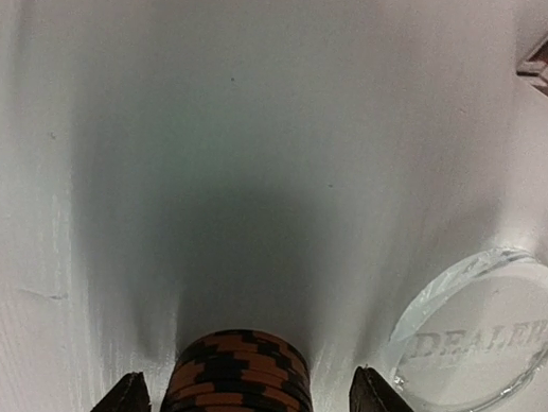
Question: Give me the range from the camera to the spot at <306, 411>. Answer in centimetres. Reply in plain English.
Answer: The distance from the camera to the spot at <306, 411> is 8.0 cm.

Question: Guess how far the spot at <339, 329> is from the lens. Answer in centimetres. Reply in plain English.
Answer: In this image, the depth of the spot at <339, 329> is roughly 9.5 cm.

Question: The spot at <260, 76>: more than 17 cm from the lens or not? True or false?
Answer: False

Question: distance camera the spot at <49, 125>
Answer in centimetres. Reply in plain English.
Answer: The spot at <49, 125> lies at roughly 7.5 cm from the camera.

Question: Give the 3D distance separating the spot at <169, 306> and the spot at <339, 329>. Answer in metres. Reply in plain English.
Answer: The straight-line distance between the spot at <169, 306> and the spot at <339, 329> is 0.046 m.

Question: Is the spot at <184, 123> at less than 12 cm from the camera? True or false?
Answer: True

